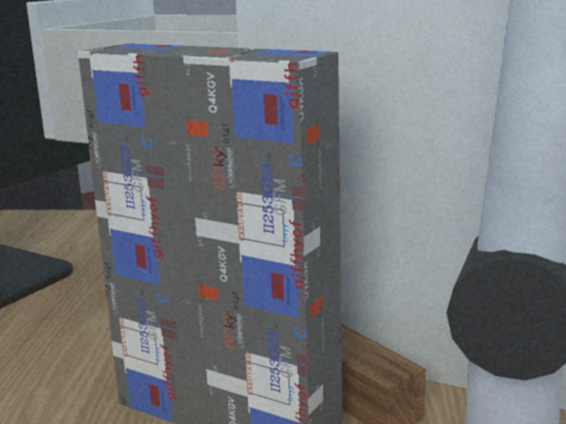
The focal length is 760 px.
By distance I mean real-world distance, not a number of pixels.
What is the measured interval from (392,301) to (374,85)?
18.7cm

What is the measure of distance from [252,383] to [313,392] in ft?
0.156

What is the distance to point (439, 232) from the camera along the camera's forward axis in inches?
24.09

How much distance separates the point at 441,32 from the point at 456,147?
0.088 m

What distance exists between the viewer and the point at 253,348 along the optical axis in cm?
54.2

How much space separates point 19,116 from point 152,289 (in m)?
0.430

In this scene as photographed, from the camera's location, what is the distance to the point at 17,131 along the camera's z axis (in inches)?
35.71

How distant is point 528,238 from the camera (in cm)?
39.3

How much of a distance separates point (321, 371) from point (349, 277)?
0.450 feet

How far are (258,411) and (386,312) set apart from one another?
0.159 metres

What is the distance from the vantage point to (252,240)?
0.513 meters

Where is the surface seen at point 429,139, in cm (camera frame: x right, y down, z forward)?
(11.5, -5.7, 59.2)

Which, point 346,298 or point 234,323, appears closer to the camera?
point 234,323

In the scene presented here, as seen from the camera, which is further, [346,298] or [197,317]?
[346,298]

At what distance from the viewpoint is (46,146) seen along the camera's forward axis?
3.111ft

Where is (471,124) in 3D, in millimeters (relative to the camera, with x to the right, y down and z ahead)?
(144, -67, 573)

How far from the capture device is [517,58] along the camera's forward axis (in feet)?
1.223

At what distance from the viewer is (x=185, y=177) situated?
52.8cm

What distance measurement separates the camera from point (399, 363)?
0.595 m

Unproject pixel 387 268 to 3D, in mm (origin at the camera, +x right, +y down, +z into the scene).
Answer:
(89, 48, 643)
